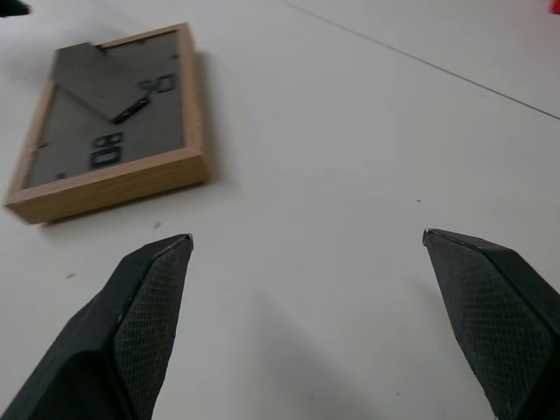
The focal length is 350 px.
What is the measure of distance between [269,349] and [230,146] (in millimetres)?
127

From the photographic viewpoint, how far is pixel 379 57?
0.828 ft

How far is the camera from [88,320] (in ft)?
0.198

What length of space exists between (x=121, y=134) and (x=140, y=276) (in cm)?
15.7

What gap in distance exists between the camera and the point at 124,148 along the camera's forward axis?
193 millimetres

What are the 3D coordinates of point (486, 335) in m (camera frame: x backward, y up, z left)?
(-0.073, -0.027, -0.045)

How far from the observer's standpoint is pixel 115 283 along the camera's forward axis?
0.226 ft

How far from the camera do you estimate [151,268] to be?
0.239 feet

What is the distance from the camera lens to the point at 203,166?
186 millimetres

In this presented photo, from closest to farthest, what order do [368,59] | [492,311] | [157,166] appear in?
1. [492,311]
2. [157,166]
3. [368,59]

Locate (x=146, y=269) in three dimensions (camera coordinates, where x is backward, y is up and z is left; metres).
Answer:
(-0.072, -0.012, 0.027)

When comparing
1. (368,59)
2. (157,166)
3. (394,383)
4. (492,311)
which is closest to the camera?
(492,311)

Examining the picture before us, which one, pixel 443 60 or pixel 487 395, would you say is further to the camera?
pixel 443 60

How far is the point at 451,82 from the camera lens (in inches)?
8.84

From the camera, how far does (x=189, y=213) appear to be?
0.603ft

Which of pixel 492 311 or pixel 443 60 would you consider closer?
pixel 492 311

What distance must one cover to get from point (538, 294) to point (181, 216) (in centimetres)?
15.6

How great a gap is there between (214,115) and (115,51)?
105 mm

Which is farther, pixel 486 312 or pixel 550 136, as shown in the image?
pixel 550 136

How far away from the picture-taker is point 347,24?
0.288 metres

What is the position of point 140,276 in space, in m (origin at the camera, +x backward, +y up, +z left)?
(-0.069, -0.014, 0.027)

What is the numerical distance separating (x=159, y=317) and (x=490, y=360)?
7.0 centimetres

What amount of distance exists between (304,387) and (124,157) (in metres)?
0.146
